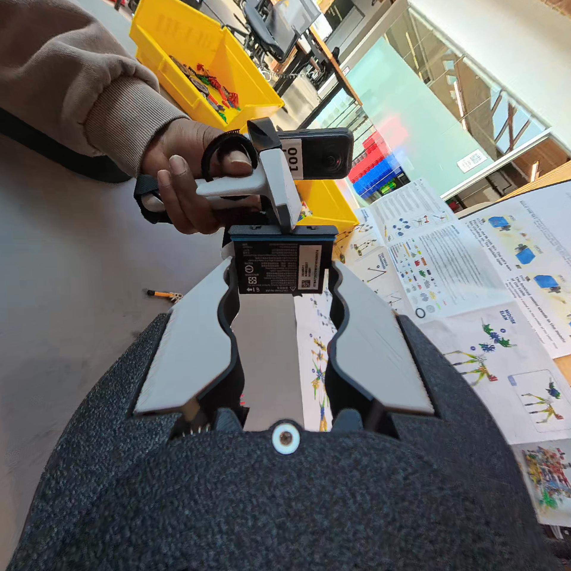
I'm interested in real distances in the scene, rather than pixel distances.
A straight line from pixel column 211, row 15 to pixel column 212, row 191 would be 474.8 cm long.
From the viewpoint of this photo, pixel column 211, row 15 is 318.0 cm away.
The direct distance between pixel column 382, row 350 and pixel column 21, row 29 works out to 32.6 cm.
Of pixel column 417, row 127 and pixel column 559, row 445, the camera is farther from pixel column 417, row 127.
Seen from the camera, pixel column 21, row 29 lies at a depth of 17.7 cm.
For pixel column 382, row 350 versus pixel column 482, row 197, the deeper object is pixel column 482, row 197.
